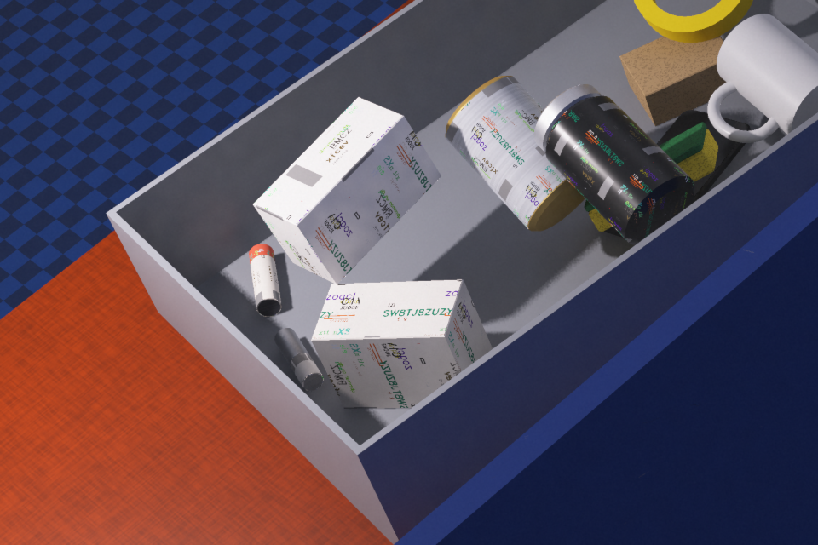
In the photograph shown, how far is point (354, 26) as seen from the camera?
12.623 ft

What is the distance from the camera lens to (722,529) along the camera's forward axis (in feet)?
5.741

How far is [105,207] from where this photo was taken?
3.744 metres

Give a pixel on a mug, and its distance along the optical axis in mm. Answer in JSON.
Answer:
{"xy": [766, 77], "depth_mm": 2391}

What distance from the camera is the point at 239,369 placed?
7.724ft

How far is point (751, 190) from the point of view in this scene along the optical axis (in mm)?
2253

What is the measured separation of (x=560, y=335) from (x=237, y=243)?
0.412 metres

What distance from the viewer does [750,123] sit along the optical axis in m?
2.454

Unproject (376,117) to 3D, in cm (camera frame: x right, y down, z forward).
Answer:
(-2.6, -12.2, 234.9)

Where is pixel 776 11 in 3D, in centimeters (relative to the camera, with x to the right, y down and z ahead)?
(31.5, -22.4, 254.4)

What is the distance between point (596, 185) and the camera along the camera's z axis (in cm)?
225.9

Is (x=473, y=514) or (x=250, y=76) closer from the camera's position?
(x=473, y=514)

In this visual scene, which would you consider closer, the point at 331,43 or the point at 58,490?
the point at 58,490

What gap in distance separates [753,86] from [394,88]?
0.323m

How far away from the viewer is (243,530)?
7.579 feet

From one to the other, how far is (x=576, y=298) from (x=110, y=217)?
442mm

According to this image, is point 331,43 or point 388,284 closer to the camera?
point 388,284

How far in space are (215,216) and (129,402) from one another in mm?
175
